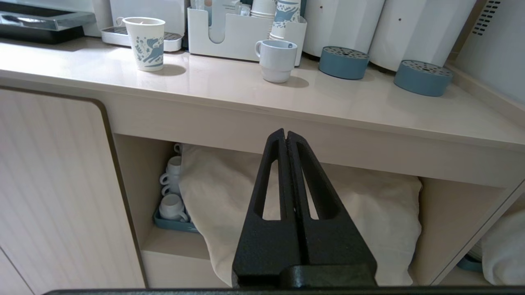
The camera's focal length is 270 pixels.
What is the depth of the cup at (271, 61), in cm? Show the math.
Real size ≈ 7.1 cm
Edges: (259, 61), (294, 61)
Size in the image = 294 − 259 = 35 px
Depth = focal length × real size / size in the image = 270 × 7.1 / 35 = 54.8 cm
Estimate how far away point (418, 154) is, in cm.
49.8
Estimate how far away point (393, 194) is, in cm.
76.2
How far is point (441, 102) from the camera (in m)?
0.60
